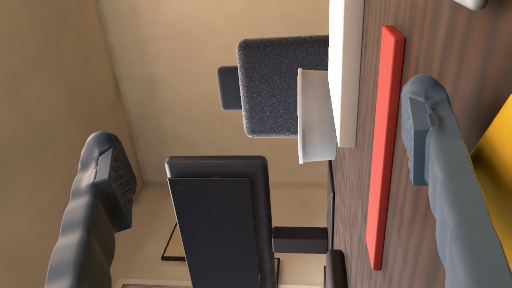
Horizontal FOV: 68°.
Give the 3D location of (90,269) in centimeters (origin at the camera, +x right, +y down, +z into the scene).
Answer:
(-4.8, 3.6, 11.1)

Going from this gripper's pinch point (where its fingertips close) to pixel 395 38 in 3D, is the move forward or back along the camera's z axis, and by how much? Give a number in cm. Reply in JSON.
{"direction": "forward", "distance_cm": 8.7}

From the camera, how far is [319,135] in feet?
2.90

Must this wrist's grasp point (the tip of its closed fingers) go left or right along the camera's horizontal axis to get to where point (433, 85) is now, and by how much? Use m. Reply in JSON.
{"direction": "right", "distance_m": 0.068}

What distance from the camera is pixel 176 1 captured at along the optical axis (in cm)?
332.5

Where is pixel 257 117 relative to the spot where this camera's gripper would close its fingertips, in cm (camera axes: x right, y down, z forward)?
(0.5, -12.8, 174.4)

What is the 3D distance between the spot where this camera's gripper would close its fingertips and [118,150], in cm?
6.4

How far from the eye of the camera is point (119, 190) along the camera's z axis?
152 millimetres

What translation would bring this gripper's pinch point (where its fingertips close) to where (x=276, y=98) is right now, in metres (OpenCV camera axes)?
(0.098, -0.216, 1.682)

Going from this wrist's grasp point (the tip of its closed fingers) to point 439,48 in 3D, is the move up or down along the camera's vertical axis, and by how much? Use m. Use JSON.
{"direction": "up", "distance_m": 0.045}

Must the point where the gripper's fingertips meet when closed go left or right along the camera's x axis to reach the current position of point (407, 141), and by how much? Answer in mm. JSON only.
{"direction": "right", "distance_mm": 60}

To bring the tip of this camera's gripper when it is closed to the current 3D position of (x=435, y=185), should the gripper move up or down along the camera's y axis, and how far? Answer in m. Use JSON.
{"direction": "down", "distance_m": 0.017}

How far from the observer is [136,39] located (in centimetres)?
353.5

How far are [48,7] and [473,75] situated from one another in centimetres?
320.9

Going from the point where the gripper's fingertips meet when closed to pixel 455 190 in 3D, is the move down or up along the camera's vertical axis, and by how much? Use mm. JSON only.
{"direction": "down", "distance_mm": 17}

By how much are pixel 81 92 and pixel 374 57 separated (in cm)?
320.5

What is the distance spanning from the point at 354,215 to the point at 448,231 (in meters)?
0.49

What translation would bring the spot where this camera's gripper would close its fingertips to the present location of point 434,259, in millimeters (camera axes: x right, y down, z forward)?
(96, 68, 33)

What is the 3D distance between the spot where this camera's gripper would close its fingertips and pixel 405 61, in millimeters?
147

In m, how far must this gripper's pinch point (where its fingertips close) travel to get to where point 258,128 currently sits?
1.78
